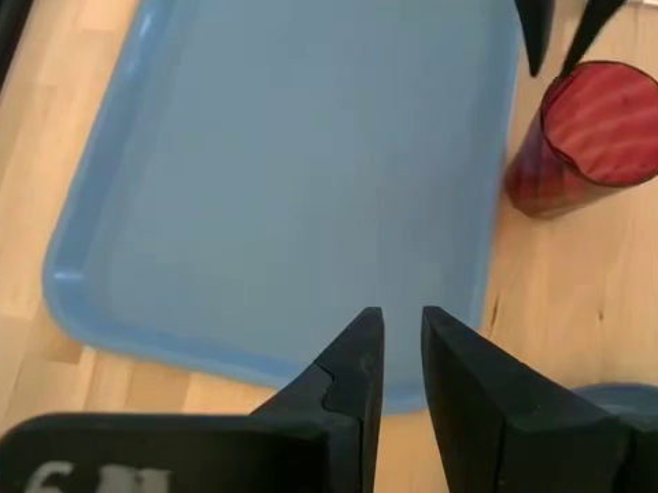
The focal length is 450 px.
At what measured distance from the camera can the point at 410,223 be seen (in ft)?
1.233

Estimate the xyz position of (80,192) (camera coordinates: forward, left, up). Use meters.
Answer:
(0.393, 0.213, 0.046)

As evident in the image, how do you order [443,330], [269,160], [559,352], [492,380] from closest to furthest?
[492,380] < [443,330] < [559,352] < [269,160]

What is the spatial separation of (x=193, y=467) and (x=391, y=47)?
438mm

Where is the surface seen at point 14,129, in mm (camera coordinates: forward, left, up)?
(424, 287, 107)

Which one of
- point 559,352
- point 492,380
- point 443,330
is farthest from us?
point 559,352

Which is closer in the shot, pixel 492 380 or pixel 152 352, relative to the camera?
pixel 492 380

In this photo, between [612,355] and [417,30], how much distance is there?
337mm

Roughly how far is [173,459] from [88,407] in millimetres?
388

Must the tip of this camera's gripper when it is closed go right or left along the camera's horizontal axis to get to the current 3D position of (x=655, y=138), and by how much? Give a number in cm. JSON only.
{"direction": "right", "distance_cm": 19.4}

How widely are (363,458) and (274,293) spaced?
311 millimetres

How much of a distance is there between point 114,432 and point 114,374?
0.376m

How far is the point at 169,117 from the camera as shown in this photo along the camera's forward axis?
1.360 feet

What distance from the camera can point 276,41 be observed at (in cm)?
42.6

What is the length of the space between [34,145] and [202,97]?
0.157 metres

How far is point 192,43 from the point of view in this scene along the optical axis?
0.431m

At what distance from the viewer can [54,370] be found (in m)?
0.372

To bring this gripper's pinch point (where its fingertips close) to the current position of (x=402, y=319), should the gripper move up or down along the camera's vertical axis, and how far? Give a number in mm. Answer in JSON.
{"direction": "down", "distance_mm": 39}

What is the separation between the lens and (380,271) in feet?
1.210

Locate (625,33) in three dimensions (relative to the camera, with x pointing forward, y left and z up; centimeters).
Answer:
(40.7, -28.6, 20.5)

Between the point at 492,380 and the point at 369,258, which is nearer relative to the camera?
the point at 492,380

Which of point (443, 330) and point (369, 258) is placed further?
point (369, 258)

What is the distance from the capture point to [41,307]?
385 mm

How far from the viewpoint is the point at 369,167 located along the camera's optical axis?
1.279 ft

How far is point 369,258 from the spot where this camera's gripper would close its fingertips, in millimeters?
264

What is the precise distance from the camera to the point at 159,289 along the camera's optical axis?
37.7 cm

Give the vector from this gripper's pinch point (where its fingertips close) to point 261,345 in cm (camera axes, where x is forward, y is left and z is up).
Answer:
(25.4, 7.1, -6.0)
